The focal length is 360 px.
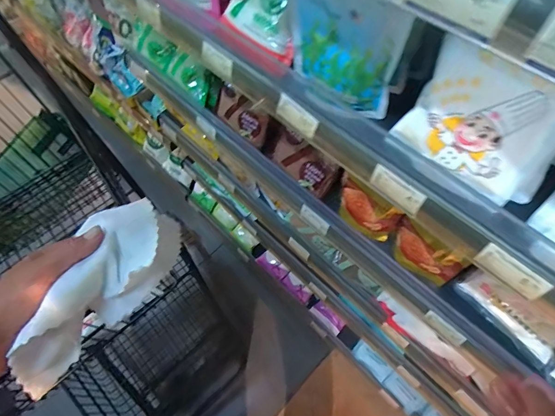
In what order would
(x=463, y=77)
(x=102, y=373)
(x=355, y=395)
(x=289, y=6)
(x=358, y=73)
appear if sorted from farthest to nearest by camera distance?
(x=355, y=395) > (x=102, y=373) > (x=289, y=6) > (x=358, y=73) > (x=463, y=77)

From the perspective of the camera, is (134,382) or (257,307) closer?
(134,382)

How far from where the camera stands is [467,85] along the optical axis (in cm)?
31.3

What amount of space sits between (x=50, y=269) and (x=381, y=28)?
0.382 m

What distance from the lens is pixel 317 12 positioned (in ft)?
1.223

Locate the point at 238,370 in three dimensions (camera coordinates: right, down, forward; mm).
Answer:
(-118, 504, 1121)

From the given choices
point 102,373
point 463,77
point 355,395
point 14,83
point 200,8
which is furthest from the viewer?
point 355,395

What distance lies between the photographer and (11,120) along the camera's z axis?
823 mm

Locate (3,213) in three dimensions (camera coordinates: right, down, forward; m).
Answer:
(-0.635, 0.012, 0.870)

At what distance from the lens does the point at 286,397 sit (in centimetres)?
120.7

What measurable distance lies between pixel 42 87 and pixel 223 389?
0.936 meters

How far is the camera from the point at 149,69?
0.877 meters

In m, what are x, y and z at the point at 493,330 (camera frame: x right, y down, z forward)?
(0.336, 0.190, 0.541)

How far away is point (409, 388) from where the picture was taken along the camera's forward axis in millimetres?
999

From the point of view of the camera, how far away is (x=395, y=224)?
1.894 feet

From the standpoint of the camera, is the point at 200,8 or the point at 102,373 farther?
the point at 102,373

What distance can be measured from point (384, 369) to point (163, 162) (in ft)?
3.675

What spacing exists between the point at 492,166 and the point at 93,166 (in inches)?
35.34

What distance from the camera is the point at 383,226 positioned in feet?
1.928

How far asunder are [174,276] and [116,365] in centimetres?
29.5

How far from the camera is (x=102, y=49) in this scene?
1.244 m

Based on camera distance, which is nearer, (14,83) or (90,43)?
(14,83)

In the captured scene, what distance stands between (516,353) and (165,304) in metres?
0.933
